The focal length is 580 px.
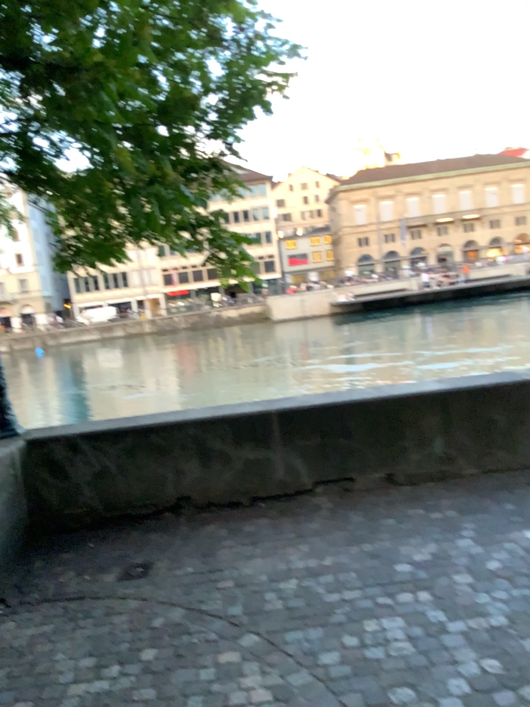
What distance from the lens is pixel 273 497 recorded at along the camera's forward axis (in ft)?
14.7

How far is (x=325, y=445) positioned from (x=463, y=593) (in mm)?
1722

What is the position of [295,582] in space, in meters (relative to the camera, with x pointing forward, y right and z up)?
(3.19, 0.17, -1.30)

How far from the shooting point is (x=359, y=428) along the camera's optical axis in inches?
173

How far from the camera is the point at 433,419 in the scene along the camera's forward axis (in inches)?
172

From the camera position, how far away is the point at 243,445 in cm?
444

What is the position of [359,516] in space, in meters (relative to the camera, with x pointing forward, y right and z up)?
(4.01, 0.65, -1.17)

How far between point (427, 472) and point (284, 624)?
79.3 inches

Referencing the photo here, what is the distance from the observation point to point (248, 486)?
4.48 m

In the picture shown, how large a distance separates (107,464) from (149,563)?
993 mm

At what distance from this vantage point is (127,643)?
9.32 feet

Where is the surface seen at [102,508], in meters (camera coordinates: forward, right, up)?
(4.55, -1.26, -1.27)

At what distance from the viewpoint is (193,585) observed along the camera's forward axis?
335cm

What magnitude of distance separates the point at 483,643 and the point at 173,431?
8.67 feet

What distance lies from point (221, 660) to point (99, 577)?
1378 mm

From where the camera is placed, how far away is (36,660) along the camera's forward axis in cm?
281

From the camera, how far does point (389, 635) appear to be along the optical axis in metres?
2.58
